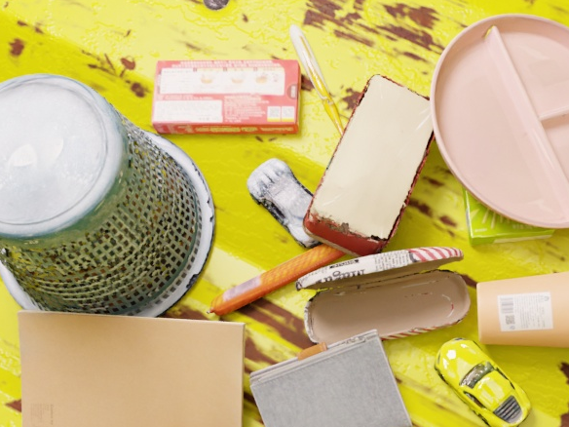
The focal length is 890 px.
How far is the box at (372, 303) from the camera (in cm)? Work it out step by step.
Opposite edges: (303, 318), (467, 285)
True size ~ 15.8 cm
Size in pixels = sqrt((467 - 303)**2 + (318 - 285)**2) = 167 px
Depth = focal length * true size / size in pixels = 890 * 15.8 / 167 = 84.2 cm
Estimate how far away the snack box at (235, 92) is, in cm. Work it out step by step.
Opposite edges: (152, 96), (299, 96)
True size ~ 15.4 cm
Size in pixels = 299 - 152 = 147 px
Depth = focal length * true size / size in pixels = 890 * 15.4 / 147 = 93.2 cm
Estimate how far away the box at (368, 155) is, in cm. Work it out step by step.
Opposite edges: (409, 89), (335, 247)
True size ~ 17.0 cm
Size in pixels = sqrt((409 - 335)**2 + (247 - 89)**2) = 174 px
Depth = focal length * true size / size in pixels = 890 * 17.0 / 174 = 87.0 cm
